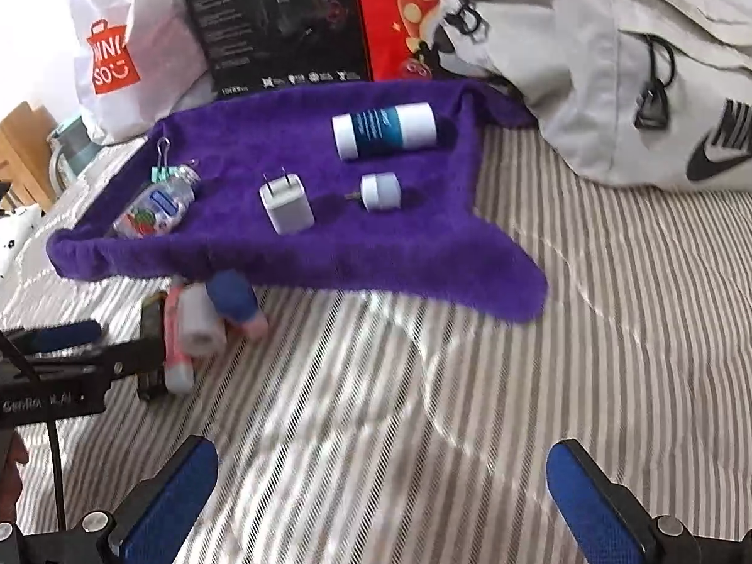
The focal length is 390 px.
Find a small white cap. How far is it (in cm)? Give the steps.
Location: (378, 190)
Opposite edges: (359, 193), (401, 190)
Span in the image = √((401 - 359)² + (193 - 190)²) = 42 px
Real span ≈ 2.6 cm
Depth = focal length × real span / span in the image = 390 × 2.6 / 42 = 24.1 cm
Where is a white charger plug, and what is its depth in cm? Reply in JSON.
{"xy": [285, 205], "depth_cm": 22.8}
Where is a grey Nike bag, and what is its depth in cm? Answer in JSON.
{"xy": [657, 76], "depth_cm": 15.9}
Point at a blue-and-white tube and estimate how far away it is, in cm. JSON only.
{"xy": [385, 131], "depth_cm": 25.8}
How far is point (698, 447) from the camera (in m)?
0.14
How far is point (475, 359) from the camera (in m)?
0.19
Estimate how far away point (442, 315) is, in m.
0.20
